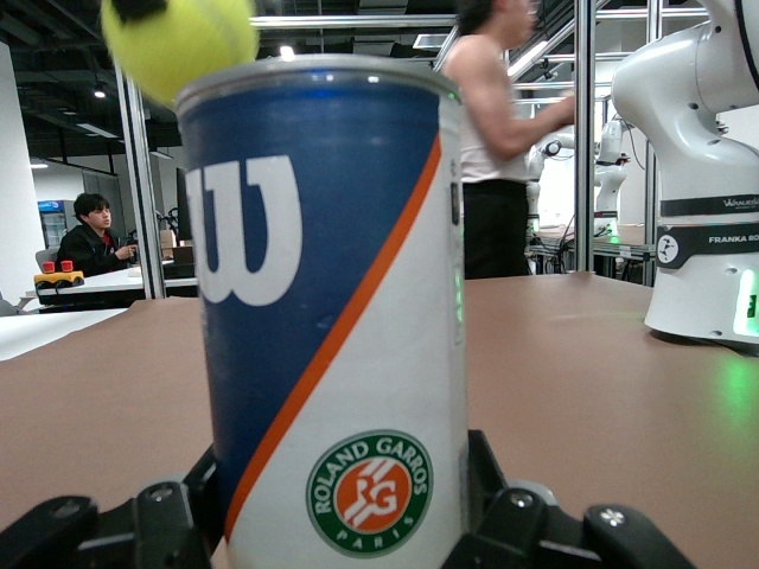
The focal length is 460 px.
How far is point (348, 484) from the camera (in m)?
0.10
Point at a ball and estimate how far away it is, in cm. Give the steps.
Pixel: (164, 46)
Endpoints: (110, 53), (255, 53)
Apparent size = 255 - 110 = 145 px
Actual size ≈ 6.7 cm
Depth = focal length · actual size / apparent size = 460 · 6.7 / 145 = 21.3 cm
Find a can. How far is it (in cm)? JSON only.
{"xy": [325, 186], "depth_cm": 9.0}
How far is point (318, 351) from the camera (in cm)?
9.5
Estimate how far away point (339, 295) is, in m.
0.09
